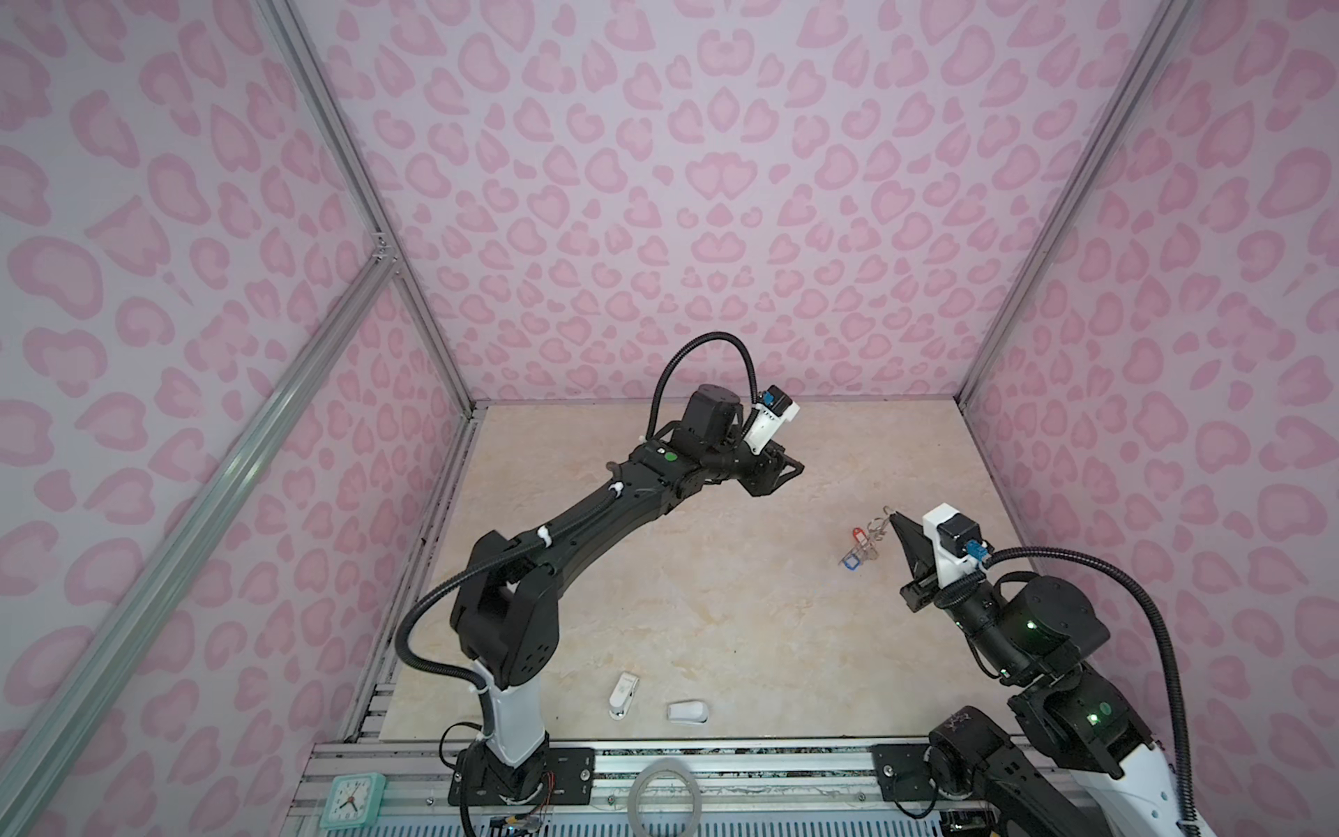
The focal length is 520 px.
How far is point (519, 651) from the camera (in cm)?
47.1
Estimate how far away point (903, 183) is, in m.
0.89
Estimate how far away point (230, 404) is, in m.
0.65
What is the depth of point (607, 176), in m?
0.88
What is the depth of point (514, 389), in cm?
123.4
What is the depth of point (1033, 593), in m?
0.48
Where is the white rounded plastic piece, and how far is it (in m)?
(685, 711), 0.786 m
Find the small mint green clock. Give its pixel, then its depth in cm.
(365, 790), 72.0 cm
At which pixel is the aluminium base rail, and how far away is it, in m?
(781, 785), 0.744 m
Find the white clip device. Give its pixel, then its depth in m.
(621, 697), 0.785 m
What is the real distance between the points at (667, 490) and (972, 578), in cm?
32.3
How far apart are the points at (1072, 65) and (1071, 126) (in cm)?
8.9
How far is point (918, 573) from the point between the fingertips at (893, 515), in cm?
7.7
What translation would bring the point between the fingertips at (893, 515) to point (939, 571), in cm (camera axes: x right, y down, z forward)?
0.9, 4.6, -10.1
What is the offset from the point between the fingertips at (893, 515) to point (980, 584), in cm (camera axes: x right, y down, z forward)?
5.5, 6.1, -9.5
